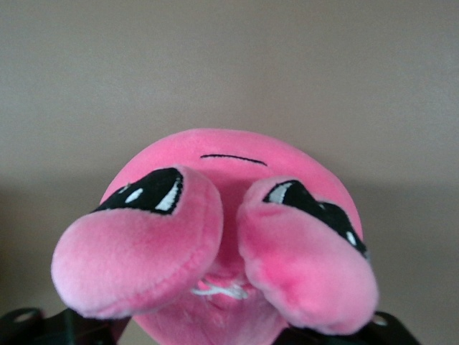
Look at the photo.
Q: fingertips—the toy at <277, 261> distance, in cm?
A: Around 8.6cm to the toy at <277, 261>.
